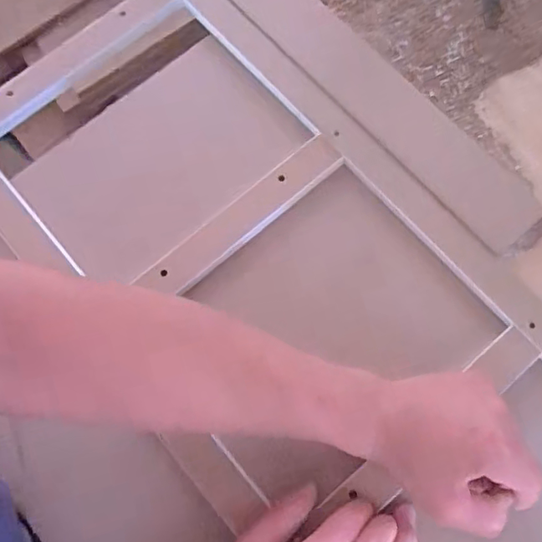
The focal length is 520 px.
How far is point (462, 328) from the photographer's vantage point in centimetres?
40.0

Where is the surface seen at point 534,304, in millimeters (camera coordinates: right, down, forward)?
(214, 28, 404)

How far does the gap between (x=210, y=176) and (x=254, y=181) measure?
39mm

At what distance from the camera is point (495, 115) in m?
0.461

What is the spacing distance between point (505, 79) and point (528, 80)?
2.0 cm

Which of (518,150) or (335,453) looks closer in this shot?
(335,453)

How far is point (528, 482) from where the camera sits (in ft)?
1.012

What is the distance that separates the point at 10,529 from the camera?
13.57 inches

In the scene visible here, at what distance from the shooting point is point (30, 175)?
0.500 m

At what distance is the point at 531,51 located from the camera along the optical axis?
47.6cm

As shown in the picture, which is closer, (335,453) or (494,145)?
(335,453)

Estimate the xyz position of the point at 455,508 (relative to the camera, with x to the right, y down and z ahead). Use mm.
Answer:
(116, 149, 309)

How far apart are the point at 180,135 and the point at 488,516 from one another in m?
0.388

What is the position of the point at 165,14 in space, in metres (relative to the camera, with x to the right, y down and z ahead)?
(-0.096, -0.237, 0.522)

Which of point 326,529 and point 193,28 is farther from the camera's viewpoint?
point 193,28

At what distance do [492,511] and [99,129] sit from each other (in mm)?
445

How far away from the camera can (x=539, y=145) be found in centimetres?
44.9

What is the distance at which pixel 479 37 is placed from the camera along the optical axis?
474 mm

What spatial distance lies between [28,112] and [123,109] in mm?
89

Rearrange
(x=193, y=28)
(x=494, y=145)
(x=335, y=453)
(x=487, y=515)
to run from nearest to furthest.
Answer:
(x=487, y=515), (x=335, y=453), (x=494, y=145), (x=193, y=28)

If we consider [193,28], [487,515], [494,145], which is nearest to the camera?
[487,515]

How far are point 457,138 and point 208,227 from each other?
0.745ft

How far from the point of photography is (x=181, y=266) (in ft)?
1.442
